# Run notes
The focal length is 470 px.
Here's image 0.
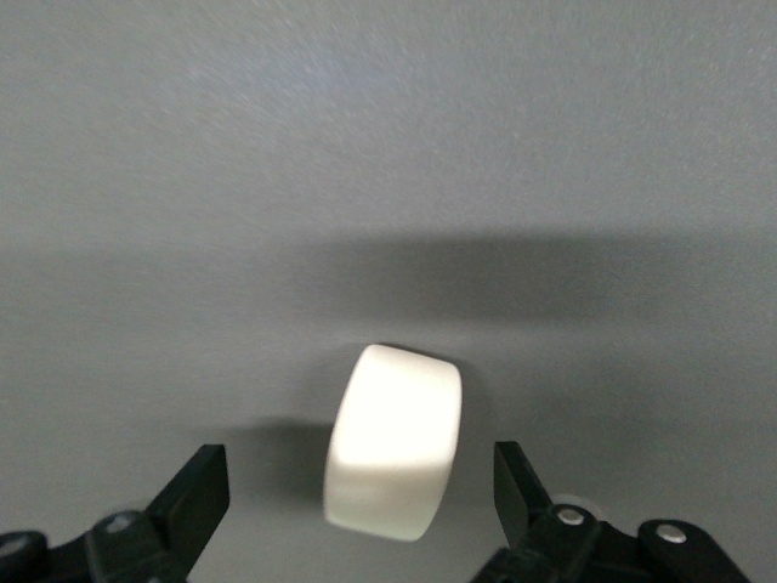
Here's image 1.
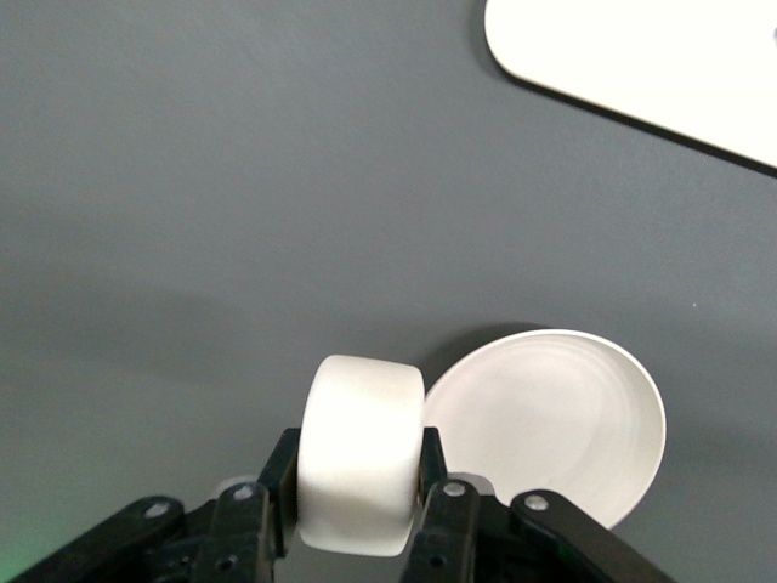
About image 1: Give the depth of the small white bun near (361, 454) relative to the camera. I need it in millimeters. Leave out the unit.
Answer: 138
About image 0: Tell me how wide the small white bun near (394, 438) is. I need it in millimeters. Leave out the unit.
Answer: 38
